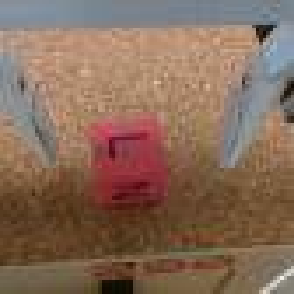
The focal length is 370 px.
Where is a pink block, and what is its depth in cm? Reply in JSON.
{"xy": [131, 162], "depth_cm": 17.6}
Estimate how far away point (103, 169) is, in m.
0.17
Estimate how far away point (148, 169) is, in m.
0.17
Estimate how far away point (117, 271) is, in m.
0.20
